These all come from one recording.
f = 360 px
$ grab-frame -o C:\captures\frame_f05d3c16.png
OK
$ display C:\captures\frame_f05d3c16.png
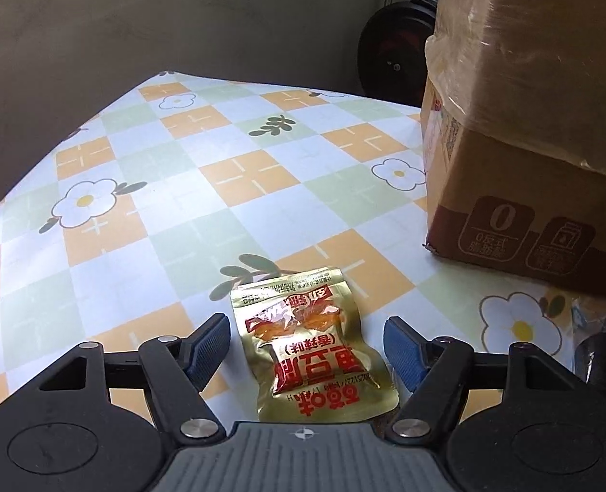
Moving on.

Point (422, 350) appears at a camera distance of 4.1 inches.
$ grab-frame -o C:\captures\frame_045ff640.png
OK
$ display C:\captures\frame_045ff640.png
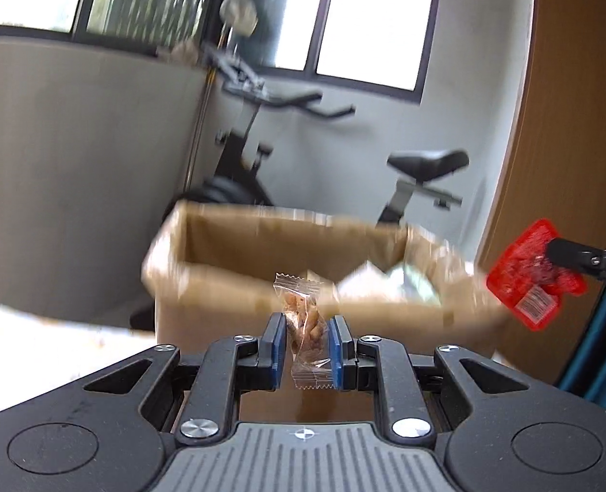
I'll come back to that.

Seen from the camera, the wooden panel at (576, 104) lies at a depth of 20.4 inches.
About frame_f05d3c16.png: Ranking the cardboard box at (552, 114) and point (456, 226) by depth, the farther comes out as point (456, 226).
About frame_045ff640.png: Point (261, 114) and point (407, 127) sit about 23.4 inches from each other.
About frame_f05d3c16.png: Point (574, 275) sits 6.8 inches from the camera.
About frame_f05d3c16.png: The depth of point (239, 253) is 7.8 inches.
